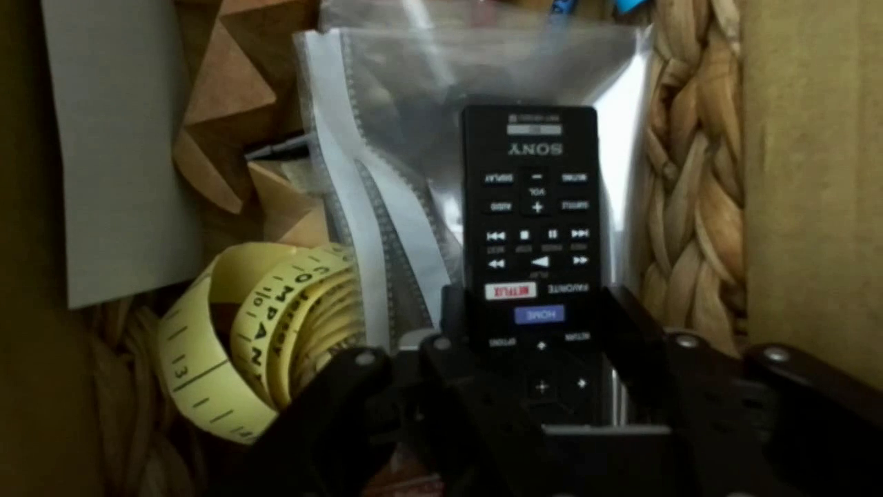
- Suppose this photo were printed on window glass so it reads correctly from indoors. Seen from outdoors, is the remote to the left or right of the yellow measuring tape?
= left
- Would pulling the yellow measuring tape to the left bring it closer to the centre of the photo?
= no
